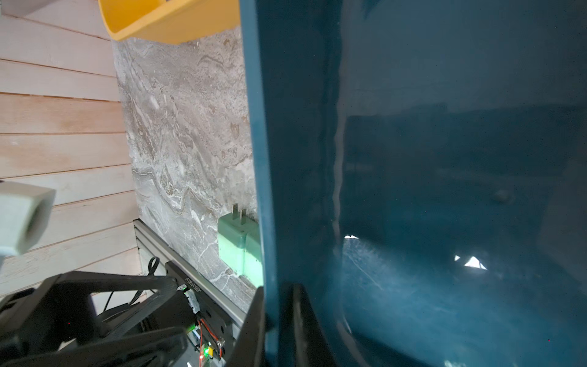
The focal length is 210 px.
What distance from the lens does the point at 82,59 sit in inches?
16.04

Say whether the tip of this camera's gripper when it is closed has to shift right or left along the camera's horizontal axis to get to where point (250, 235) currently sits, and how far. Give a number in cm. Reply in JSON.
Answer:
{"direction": "left", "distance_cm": 2.9}

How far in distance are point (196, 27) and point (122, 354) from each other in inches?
8.48

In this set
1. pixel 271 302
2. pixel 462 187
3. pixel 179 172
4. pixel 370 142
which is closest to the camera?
pixel 271 302

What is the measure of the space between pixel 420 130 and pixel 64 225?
640 mm

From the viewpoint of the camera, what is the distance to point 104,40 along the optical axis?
0.426 metres

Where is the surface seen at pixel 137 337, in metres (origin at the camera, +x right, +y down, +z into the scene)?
(-0.080, 0.080, 0.112)

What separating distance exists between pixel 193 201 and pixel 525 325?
31.6cm

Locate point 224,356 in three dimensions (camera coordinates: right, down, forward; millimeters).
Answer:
(-88, 247, 311)

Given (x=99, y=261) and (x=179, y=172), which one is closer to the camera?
(x=179, y=172)

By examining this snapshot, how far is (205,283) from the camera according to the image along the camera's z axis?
12.43 inches

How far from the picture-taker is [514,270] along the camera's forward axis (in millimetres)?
86

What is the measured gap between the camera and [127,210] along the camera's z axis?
0.517 metres

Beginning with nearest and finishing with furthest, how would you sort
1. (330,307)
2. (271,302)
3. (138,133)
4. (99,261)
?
(271,302), (330,307), (138,133), (99,261)

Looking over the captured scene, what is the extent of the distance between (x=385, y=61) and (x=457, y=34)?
28 millimetres

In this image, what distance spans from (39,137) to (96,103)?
0.110 m

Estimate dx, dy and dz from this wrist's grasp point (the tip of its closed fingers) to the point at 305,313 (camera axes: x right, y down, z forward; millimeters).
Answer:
(7, -10, -27)

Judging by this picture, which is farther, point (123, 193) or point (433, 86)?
point (123, 193)

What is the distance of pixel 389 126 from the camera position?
10.9cm

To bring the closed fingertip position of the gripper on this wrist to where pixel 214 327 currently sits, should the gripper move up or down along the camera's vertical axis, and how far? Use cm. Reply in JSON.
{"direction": "down", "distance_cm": 15.4}

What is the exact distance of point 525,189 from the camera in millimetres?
81

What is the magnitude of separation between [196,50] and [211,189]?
14.8 centimetres

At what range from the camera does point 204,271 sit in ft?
1.046

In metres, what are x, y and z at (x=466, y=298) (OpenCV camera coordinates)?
(0.086, 0.052, 0.097)

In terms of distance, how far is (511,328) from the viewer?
9.1 centimetres

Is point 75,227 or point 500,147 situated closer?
point 500,147

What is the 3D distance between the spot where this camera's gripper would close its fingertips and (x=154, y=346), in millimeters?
82
